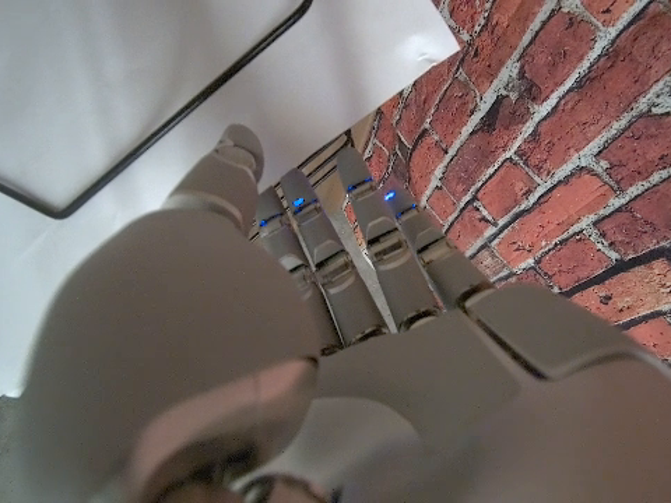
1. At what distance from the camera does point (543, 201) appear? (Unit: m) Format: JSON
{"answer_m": 0.433}
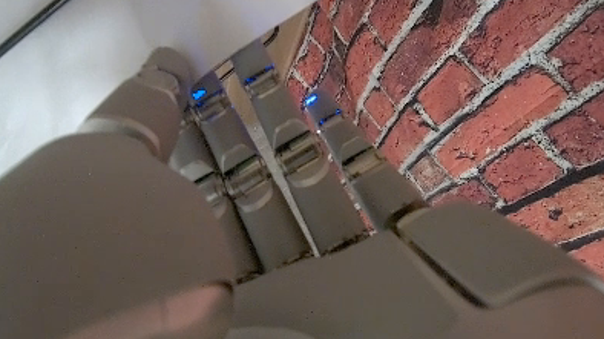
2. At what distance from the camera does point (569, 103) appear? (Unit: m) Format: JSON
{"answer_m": 0.405}
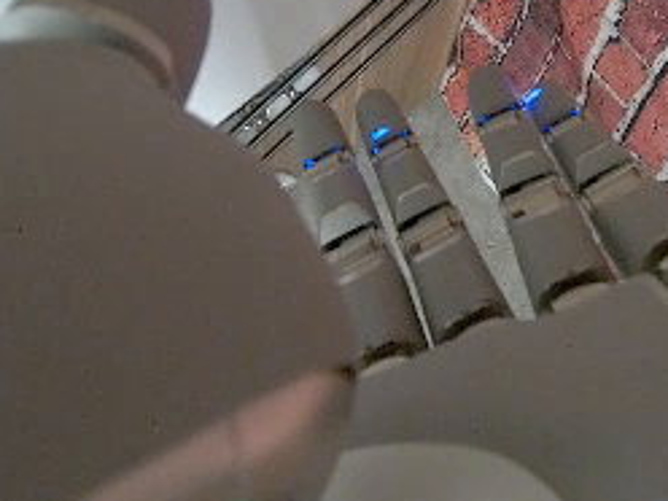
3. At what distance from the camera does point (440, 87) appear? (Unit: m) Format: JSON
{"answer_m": 0.945}
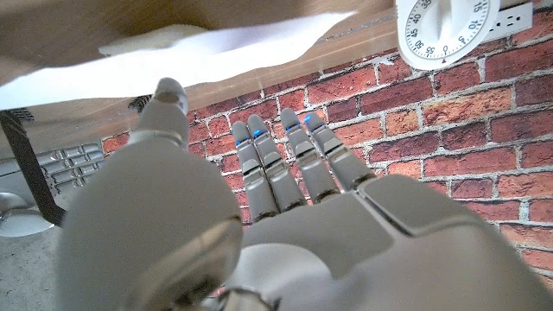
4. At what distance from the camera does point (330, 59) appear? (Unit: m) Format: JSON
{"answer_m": 0.455}
